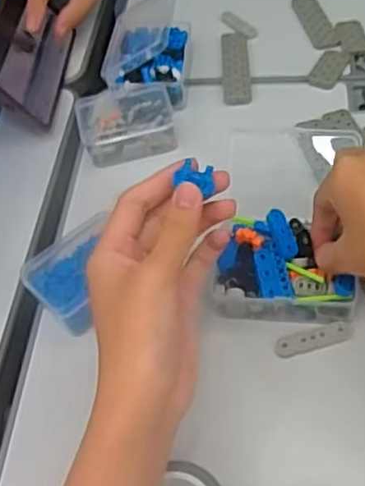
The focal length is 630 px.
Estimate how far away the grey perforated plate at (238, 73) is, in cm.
57.8
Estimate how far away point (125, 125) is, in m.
0.513
